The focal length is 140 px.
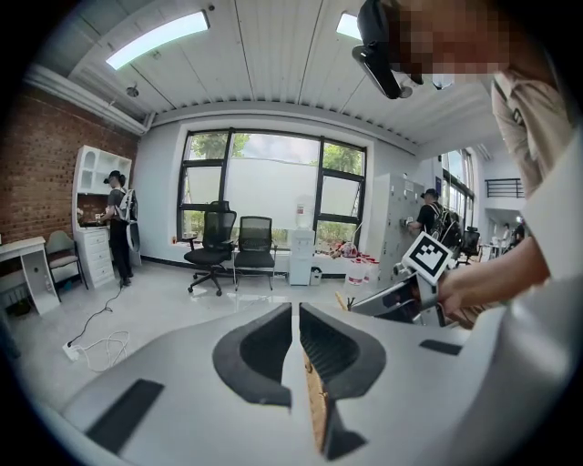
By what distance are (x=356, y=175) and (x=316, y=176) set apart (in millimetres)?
806

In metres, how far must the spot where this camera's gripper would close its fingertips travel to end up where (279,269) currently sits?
2.129

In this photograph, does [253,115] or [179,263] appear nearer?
[253,115]

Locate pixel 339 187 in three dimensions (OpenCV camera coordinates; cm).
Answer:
(88.3, -87.6, 244.7)

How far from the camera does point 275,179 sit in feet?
7.541

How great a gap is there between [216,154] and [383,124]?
3111 mm

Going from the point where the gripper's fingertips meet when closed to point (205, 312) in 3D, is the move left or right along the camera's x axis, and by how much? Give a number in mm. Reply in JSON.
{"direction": "left", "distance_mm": 903}

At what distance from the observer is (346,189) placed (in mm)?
2473

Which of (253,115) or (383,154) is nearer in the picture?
(253,115)

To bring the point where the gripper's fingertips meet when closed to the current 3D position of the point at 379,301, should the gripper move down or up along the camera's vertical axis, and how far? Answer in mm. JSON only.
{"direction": "down", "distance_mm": 61}

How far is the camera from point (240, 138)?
6.972 feet

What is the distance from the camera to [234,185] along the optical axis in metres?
2.236

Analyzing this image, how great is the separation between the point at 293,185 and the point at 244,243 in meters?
1.302

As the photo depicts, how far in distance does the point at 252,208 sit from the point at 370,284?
2.277 meters

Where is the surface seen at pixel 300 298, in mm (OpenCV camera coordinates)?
(97, 838, 1666)

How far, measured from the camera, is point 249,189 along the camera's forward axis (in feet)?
7.462

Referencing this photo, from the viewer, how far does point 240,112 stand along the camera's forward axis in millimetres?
1712

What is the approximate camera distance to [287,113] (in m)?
1.765

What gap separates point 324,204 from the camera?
2.468 m

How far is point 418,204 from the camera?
6.057 ft

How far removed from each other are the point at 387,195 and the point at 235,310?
2.534m

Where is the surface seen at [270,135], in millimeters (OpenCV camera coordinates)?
(-410, -1795, 2175)

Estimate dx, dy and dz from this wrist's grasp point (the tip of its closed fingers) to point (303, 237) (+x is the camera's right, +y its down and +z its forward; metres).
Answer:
(0.146, 0.001, 1.770)

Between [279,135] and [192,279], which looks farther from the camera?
[279,135]

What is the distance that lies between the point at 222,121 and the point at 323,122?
67.43 inches
